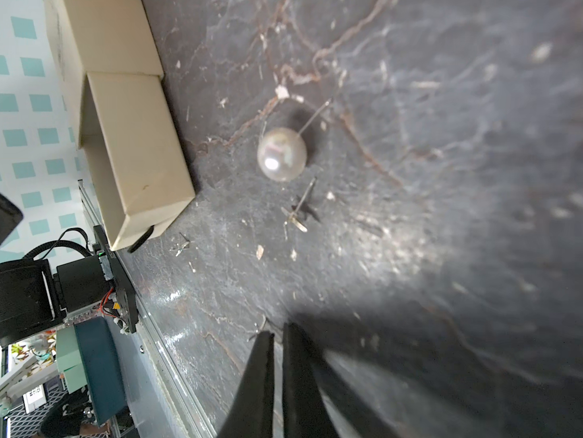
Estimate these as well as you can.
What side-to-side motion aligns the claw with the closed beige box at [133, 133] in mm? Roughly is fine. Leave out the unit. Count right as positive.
-65
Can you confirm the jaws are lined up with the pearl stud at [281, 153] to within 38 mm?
No
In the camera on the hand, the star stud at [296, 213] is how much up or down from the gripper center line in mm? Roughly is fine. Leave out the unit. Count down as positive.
-48
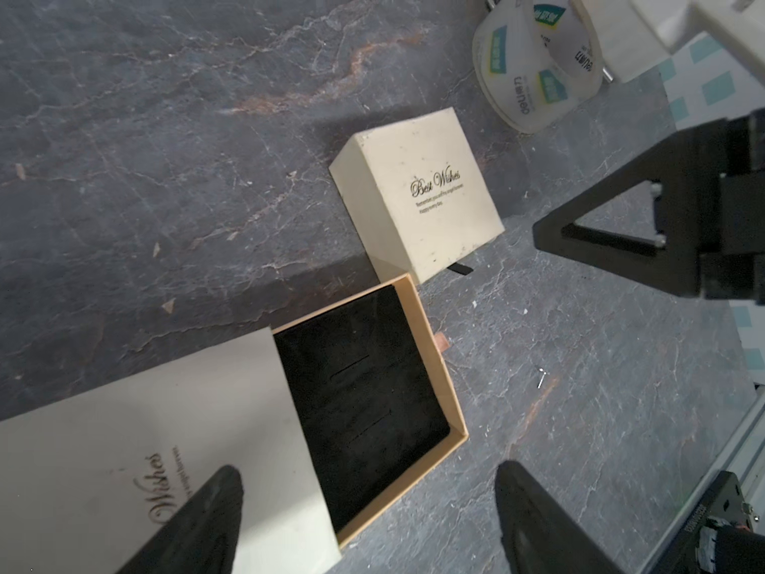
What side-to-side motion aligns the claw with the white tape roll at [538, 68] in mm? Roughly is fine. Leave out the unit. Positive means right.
128
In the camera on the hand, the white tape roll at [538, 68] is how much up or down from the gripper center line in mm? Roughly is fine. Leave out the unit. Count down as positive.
-114
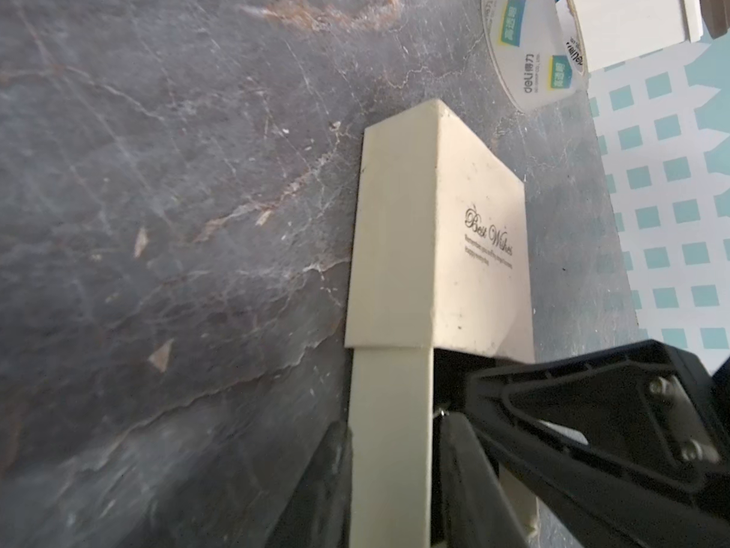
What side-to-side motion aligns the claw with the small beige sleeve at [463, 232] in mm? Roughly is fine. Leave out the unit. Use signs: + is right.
24
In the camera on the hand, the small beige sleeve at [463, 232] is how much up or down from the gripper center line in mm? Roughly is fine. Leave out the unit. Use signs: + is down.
-20
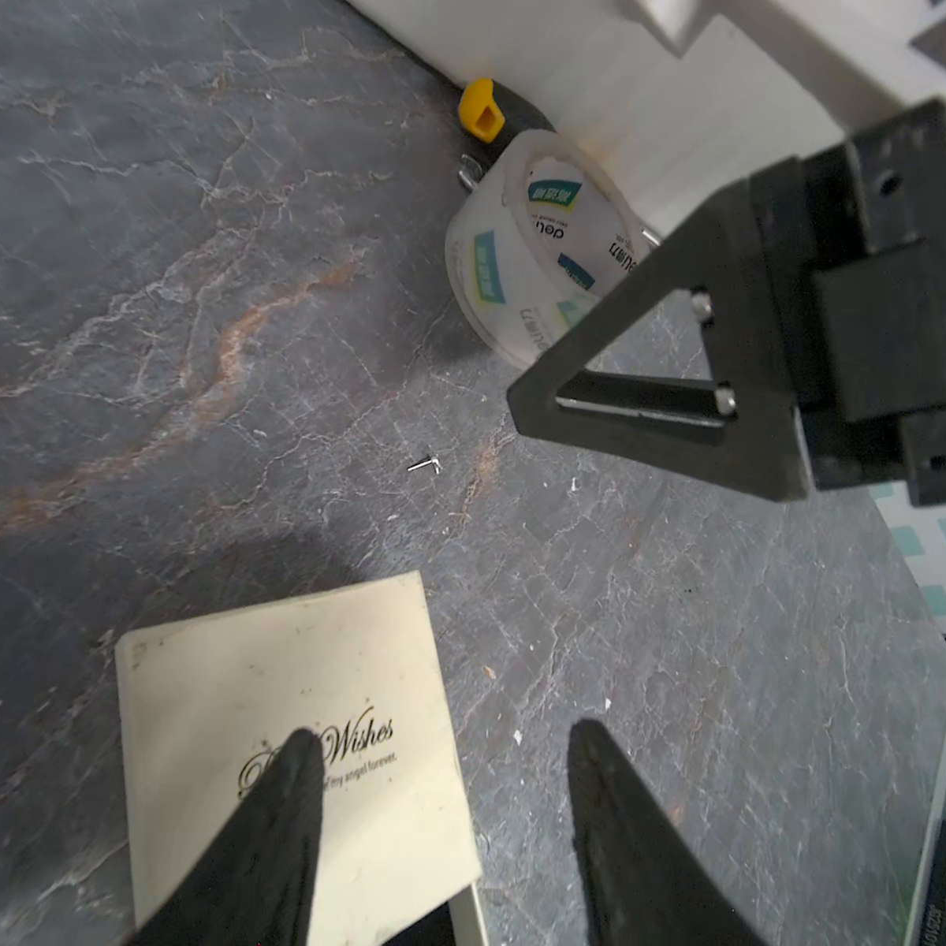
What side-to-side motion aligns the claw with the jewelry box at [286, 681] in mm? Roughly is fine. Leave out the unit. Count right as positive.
-39
